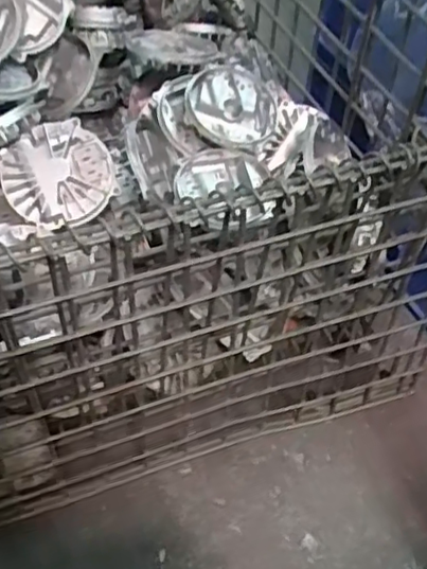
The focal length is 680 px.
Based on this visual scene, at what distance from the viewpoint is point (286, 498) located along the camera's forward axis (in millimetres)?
878

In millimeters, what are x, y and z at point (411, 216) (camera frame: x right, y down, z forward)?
(208, -71, 712)

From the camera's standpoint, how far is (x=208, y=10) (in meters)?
0.936

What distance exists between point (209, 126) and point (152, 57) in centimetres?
11.8

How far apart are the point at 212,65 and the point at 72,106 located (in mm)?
162

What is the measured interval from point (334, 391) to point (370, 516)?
0.642 ft

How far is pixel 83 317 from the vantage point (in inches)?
27.22

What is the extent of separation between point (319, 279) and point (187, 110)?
23.2cm

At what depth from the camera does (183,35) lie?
85.2cm

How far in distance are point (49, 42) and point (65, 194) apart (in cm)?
19.7

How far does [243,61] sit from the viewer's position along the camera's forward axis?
87.3cm

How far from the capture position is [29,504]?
2.468 feet

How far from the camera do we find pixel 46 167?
0.666 metres

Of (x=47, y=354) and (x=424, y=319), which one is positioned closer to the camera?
(x=47, y=354)

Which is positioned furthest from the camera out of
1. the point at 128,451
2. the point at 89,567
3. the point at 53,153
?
the point at 89,567

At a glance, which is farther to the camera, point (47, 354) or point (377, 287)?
point (377, 287)

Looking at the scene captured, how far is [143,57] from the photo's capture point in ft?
2.650

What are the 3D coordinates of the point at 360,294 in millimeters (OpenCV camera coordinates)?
(174, 12, 795)

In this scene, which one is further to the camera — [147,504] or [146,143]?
[147,504]

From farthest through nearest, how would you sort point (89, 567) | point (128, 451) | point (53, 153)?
point (89, 567) → point (128, 451) → point (53, 153)

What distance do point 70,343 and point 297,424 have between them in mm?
315

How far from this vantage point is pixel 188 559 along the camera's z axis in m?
0.838

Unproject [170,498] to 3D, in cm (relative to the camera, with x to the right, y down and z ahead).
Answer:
(-5.7, 28.2, 87.9)
